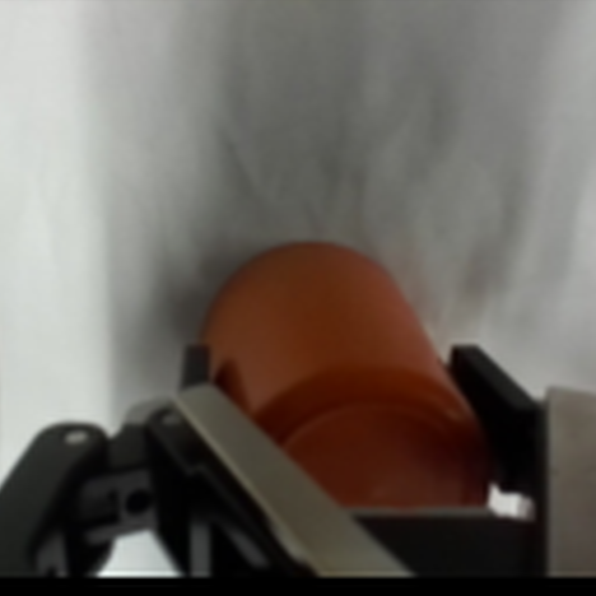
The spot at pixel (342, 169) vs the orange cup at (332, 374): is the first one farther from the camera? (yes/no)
yes
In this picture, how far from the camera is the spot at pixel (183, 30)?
about 16.5 cm
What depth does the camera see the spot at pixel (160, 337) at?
about 18.8 cm
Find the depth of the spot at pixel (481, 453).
about 12.7 cm
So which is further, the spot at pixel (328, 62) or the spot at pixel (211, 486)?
the spot at pixel (328, 62)
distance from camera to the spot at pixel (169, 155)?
about 17.3 cm
